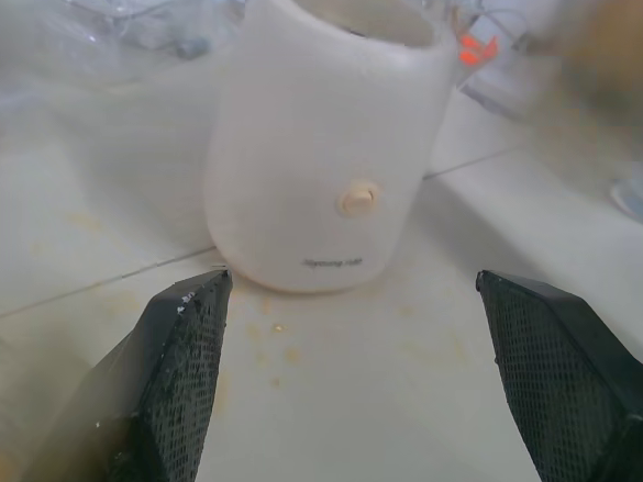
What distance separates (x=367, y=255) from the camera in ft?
0.886

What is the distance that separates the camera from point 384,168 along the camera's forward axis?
0.224 metres

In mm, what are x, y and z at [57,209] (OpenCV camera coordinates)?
(-166, -20, 269)

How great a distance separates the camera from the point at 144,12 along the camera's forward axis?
42.3cm

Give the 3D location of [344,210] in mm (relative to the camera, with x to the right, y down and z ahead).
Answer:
(12, -17, 236)

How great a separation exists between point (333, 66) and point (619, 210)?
1.396ft

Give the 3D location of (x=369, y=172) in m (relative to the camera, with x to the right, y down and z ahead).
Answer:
(0.024, -0.035, 0.222)

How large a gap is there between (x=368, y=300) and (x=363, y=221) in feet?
0.198

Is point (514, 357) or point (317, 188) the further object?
point (317, 188)

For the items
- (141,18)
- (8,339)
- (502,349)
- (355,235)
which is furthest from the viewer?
(141,18)

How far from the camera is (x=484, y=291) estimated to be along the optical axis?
0.335 ft

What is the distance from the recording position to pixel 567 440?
6.7cm

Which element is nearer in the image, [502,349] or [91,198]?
[502,349]

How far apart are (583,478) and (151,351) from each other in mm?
67

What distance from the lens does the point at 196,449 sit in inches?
2.92

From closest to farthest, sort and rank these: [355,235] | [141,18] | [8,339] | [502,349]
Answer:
[502,349], [8,339], [355,235], [141,18]

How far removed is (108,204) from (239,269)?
0.325 ft

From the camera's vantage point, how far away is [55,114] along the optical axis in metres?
0.332

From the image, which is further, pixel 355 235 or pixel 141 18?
pixel 141 18

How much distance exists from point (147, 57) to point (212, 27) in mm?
124

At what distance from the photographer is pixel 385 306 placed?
0.280 m

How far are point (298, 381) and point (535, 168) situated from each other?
388 mm

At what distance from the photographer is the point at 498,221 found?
0.389 meters
